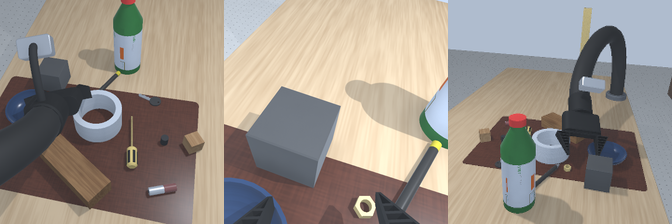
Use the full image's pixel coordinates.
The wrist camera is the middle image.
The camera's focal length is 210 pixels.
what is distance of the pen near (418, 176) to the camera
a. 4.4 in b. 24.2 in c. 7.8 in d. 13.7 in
c. 7.8 in
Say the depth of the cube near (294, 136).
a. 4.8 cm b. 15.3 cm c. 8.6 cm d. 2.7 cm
b. 15.3 cm
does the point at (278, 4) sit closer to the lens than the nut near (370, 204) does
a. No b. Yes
a. No
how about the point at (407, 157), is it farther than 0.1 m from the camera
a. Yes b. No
a. Yes
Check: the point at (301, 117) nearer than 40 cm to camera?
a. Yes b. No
a. Yes
